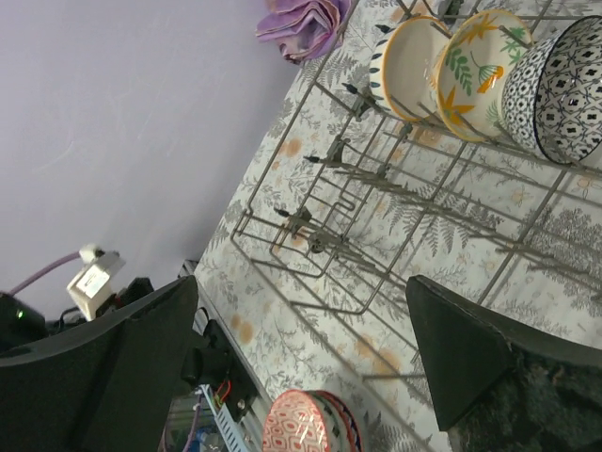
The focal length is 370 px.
The axial distance from the jaws to the floral bowl seen at <404, 58> is 13 inches.
From the lens, the rack seen at <345, 258> is about 21 inches away.
The lateral offset of the floral bowl seen at <404, 58> from the gripper fingertips is 4 inches to the right.
